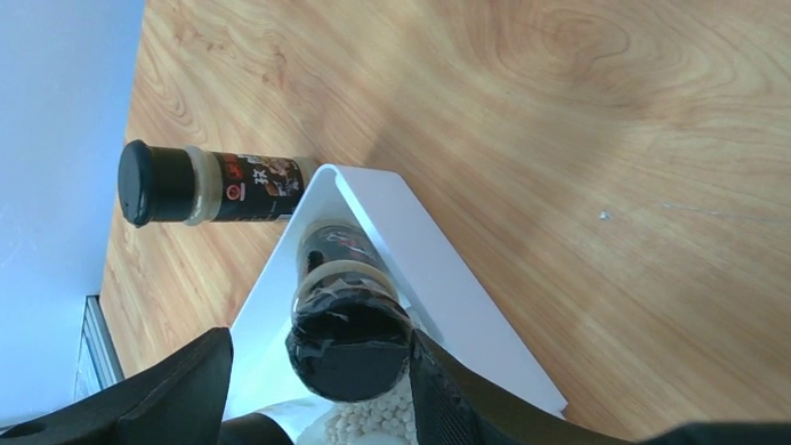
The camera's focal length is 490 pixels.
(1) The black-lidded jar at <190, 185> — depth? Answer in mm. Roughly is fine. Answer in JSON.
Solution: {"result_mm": 235}
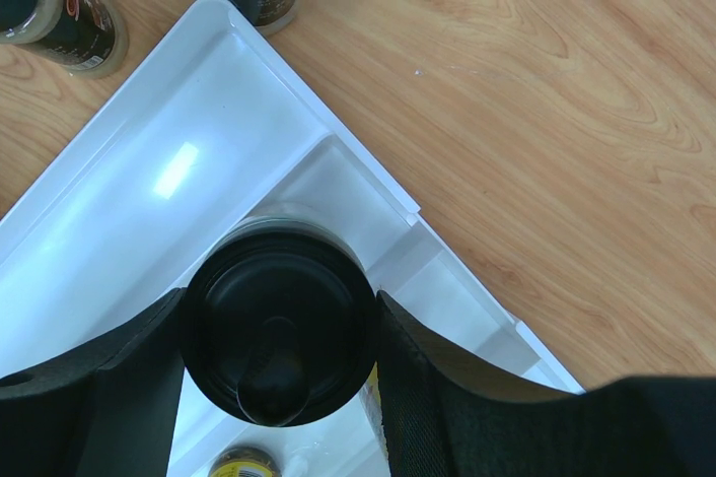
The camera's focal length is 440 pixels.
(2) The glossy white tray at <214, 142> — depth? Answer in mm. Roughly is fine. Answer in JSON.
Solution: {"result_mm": 234}
